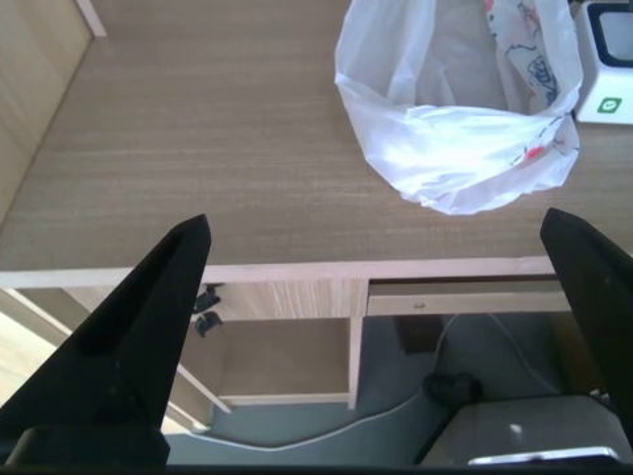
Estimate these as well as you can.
Looking at this photo, what's the depth of point (604, 292)? Tell me briefly. Estimated at 9.5 centimeters.
Is the camera more than 18 centimeters away from point (525, 23)? (Y/N) Y
Compute the norm of the vector from point (280, 294) to point (604, 292). Tell me briefly. About 34.1 centimeters apart.
What's the z-distance of point (201, 107) from the camera? Answer in a sentence. It's roughly 44.9 centimeters from the lens.
Point (280, 294) is how far from the camera? Answer in a sentence. The camera is 41.9 centimeters from point (280, 294).
I'd like to know the distance between point (201, 107) and point (628, 62). Answer in a sentence. It's about 40.0 centimeters.
Distance between point (214, 103) and point (525, 23) please
Tell me briefly. Roughly 31.4 centimeters.
